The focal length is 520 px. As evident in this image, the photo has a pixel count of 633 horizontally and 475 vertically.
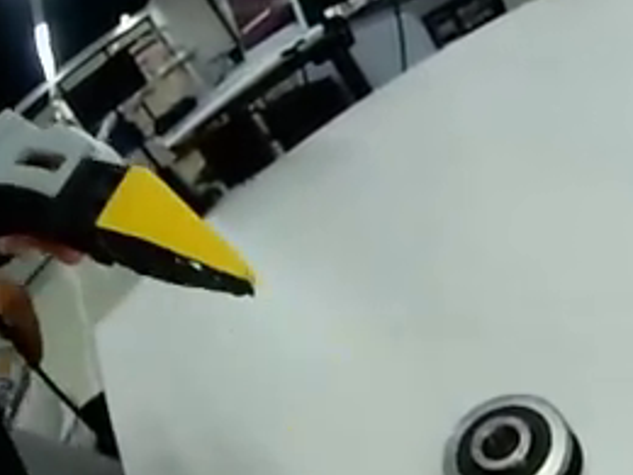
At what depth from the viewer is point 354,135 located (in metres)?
0.556

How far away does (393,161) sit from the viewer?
42.9cm

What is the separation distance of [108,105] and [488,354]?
380.5 centimetres

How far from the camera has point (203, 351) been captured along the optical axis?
34.3 cm

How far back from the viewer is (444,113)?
47.0 centimetres

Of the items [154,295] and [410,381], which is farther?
[154,295]

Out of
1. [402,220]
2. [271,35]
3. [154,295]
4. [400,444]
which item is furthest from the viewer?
[271,35]

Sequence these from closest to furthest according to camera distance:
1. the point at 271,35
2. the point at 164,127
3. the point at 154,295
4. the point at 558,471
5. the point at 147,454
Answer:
the point at 558,471 → the point at 147,454 → the point at 154,295 → the point at 271,35 → the point at 164,127

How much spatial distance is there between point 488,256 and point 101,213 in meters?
0.191

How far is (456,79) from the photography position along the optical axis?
54.6 centimetres

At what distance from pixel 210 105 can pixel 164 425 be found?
476 mm

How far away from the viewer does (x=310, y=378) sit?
0.253 metres

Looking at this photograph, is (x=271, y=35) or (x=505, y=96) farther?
(x=271, y=35)

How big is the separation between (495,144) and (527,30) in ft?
1.156

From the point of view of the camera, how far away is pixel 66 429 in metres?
0.827

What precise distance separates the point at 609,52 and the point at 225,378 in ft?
1.432

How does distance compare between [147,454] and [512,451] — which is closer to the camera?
[512,451]

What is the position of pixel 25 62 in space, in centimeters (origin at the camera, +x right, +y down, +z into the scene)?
(-294.2, -188.0, 438.6)

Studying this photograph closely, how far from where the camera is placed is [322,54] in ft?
2.529

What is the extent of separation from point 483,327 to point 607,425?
79 mm

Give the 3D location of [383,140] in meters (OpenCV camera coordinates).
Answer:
(0.062, -0.095, 0.492)

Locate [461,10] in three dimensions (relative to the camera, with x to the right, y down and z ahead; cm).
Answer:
(55.9, -99.0, 199.2)

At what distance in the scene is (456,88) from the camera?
1.695 feet
